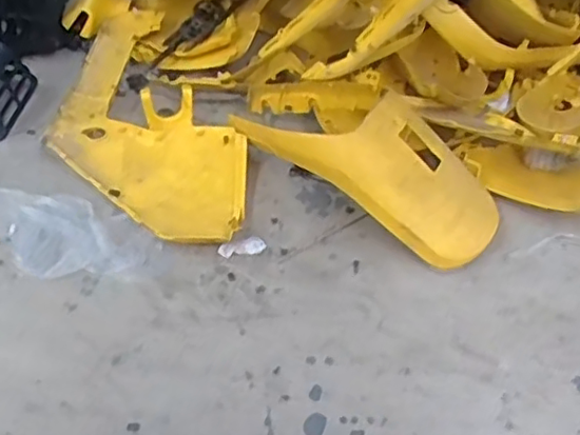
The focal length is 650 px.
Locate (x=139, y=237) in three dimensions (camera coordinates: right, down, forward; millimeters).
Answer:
(-281, 39, 1231)

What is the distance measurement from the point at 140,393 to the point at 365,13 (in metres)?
1.04

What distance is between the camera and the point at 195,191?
1.36 metres

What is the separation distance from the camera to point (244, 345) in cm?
107.3

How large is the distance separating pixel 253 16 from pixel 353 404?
1072mm

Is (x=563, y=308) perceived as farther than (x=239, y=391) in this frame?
Yes

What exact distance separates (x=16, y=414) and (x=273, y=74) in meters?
1.02

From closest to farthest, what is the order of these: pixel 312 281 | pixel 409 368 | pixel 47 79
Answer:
pixel 409 368 → pixel 312 281 → pixel 47 79

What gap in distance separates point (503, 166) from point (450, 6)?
40.3 centimetres

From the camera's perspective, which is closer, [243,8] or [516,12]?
[516,12]

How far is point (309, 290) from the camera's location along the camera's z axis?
3.883ft

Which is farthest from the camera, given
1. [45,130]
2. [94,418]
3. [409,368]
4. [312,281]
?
[45,130]

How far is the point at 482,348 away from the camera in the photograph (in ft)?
3.65

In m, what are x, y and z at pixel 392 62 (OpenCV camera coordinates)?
(0.253, -0.377, 1.629)

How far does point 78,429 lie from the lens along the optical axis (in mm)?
950

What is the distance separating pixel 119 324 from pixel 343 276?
0.41 meters

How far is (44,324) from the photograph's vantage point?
3.536ft

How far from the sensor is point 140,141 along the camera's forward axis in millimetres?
1422

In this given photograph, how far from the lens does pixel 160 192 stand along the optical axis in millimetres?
1381

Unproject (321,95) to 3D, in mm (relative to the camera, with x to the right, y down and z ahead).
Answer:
(68, -264, 1445)

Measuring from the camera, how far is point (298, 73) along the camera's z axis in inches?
64.85

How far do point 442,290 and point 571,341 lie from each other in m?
0.24
